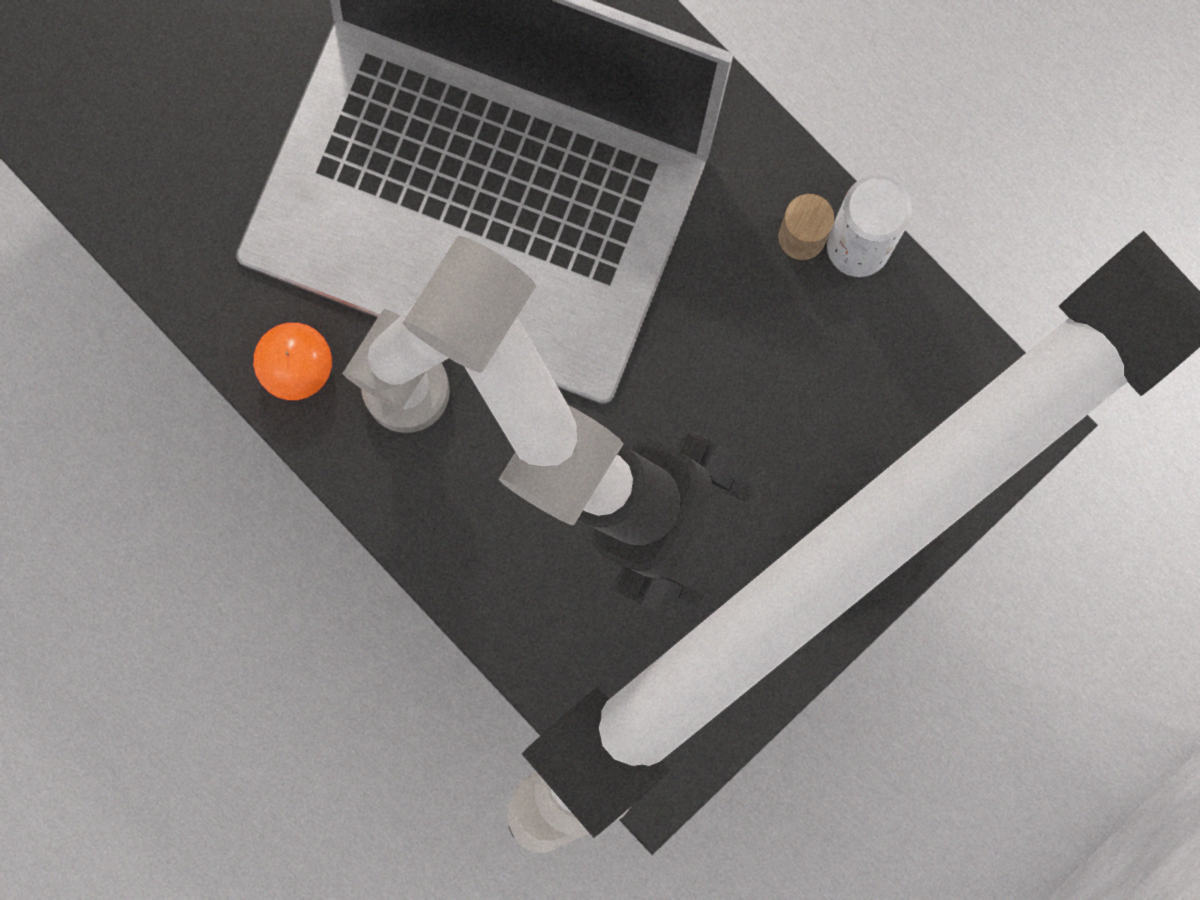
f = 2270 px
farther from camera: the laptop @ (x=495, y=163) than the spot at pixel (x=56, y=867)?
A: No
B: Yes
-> A: No
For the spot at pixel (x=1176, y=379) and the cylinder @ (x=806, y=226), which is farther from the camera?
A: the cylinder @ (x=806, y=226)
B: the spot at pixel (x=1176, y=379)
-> B: the spot at pixel (x=1176, y=379)
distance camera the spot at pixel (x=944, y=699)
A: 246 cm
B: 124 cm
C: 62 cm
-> A: 246 cm
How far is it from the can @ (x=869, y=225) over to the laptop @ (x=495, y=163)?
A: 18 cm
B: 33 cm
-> B: 33 cm
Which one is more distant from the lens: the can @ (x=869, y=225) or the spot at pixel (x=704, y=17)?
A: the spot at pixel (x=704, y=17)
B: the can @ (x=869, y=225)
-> A: the spot at pixel (x=704, y=17)
